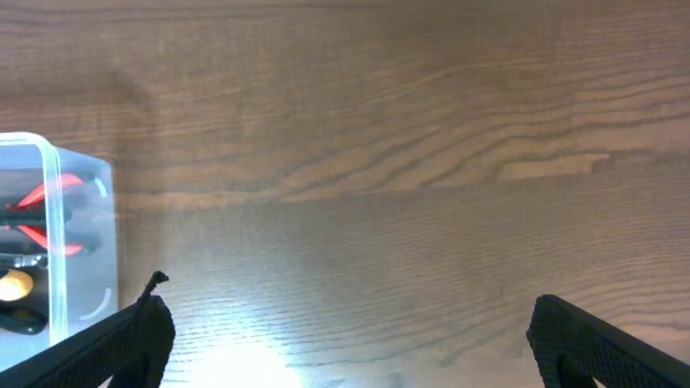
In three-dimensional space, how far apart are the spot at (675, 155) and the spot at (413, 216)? I'd say 28.6 cm.
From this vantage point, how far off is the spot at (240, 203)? Its depth is about 37.5 cm.
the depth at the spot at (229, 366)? About 37.1 cm from the camera.
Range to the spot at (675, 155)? The camera is 38.7 cm from the spot at (675, 155).
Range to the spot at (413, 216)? It's about 37.8 cm away.
